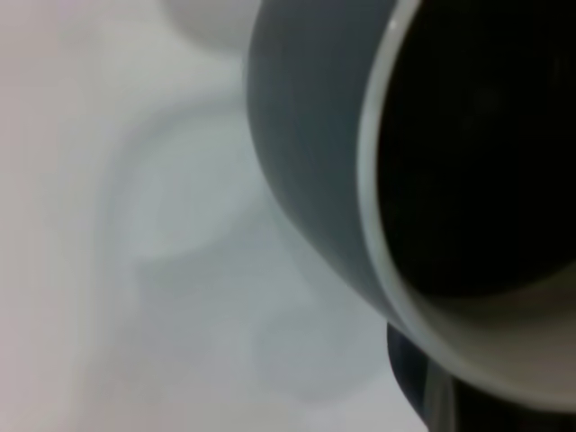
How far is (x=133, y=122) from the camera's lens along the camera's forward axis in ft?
0.51

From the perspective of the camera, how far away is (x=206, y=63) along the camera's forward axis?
0.15 meters

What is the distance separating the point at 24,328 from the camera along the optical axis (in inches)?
6.64

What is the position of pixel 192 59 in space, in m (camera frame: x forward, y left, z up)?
(0.154, 0.025, 0.045)

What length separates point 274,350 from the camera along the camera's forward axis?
0.611 feet

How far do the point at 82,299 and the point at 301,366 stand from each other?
0.08 metres

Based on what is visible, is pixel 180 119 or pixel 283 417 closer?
pixel 180 119

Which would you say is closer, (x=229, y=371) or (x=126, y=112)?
(x=126, y=112)

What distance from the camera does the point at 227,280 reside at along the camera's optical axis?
0.575 ft

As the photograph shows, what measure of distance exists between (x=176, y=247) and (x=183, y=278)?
0.01m

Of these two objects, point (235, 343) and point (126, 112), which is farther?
point (235, 343)

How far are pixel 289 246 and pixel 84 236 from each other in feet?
0.20

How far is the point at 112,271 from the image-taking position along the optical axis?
0.17 m

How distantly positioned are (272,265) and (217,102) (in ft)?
0.18

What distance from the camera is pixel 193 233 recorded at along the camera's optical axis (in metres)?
0.17

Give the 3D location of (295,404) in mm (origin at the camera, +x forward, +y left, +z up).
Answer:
(194, -4, -65)

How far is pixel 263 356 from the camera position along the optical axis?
186 mm
